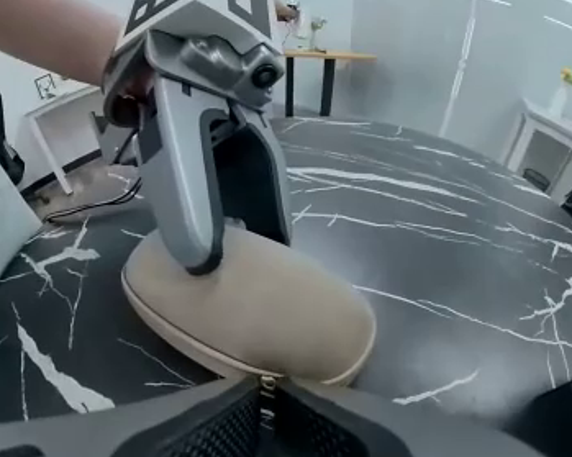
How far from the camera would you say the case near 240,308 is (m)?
0.108 metres
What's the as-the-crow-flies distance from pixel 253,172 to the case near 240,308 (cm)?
10.4 centimetres
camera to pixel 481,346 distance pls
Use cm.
14.0 centimetres
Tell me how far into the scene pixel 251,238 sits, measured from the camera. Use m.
0.127 metres
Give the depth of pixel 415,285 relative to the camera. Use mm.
183 millimetres
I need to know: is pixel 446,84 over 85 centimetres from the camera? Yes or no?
Yes
